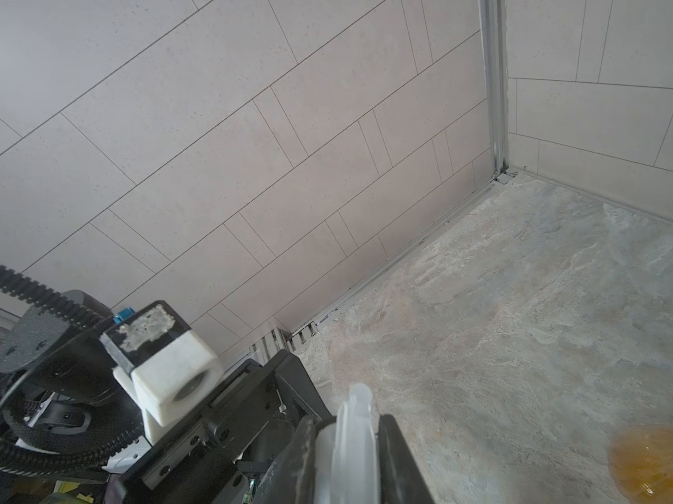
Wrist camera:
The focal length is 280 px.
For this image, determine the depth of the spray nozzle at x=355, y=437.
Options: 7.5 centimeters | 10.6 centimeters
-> 7.5 centimeters
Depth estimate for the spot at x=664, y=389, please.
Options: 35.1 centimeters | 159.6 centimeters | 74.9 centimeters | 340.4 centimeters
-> 35.1 centimeters
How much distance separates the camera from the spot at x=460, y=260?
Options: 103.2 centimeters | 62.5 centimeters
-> 62.5 centimeters
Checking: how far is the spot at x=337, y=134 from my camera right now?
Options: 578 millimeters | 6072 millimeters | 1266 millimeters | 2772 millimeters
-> 578 millimeters
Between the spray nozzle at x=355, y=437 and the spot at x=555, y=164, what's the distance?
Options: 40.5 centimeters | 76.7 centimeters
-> 76.7 centimeters
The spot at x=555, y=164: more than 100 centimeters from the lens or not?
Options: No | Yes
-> No
